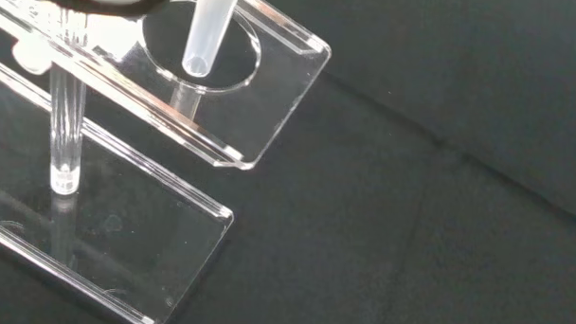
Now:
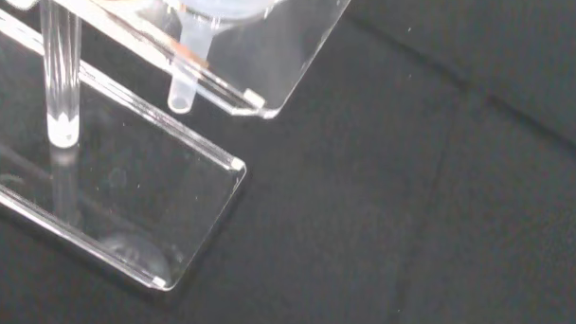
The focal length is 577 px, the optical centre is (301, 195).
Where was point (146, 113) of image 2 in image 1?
[142, 164]
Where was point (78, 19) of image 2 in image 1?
[83, 84]
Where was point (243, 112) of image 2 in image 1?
[224, 164]
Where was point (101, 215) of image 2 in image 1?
[96, 258]
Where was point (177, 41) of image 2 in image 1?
[168, 104]
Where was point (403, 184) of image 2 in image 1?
[381, 233]
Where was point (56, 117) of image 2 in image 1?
[59, 167]
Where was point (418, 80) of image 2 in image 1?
[397, 137]
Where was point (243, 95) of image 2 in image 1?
[223, 150]
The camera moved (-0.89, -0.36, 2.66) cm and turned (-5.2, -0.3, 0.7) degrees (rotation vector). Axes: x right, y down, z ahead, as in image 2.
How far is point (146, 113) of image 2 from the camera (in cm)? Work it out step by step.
Match in image 1: (142, 164)
Lens distortion: small
Without the rotation = (142, 164) rotated by (5.2, 0.3, -0.7) degrees = (143, 113)
Shift in x = 143 - 146 = -3 px, too small to triangulate
Depth: about 36.5 cm
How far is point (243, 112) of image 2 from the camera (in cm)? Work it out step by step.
Match in image 1: (224, 164)
Lens distortion: small
Without the rotation = (224, 164) rotated by (5.2, 0.3, -0.7) degrees = (226, 112)
Shift in x = 226 - 243 = -17 px
Pixels from centre = 226 - 301 = -75 px
Depth = (focal length * move right - pixels from centre * move ahead) / shift = (577 * (-0.89) - (-75) * 2.66) / (-17) = (-513.53 - (-199.5)) / (-17) = -314.03 / (-17) = 18.5 cm
